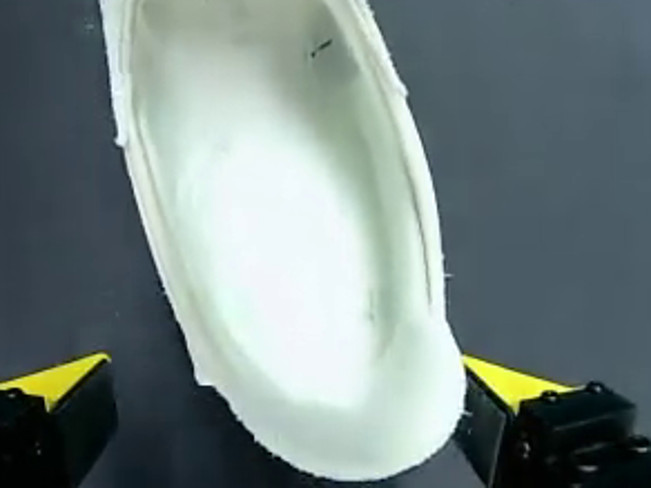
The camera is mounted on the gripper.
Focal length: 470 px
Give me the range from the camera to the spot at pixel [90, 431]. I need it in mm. around 94 mm
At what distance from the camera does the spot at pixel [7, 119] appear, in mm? around 181 mm
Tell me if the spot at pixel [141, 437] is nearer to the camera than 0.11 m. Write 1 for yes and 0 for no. 0
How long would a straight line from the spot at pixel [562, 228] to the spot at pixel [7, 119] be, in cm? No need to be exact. around 28 cm
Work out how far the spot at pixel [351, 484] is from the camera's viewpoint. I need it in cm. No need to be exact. around 20 cm
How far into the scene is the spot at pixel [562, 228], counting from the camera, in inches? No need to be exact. around 9 in
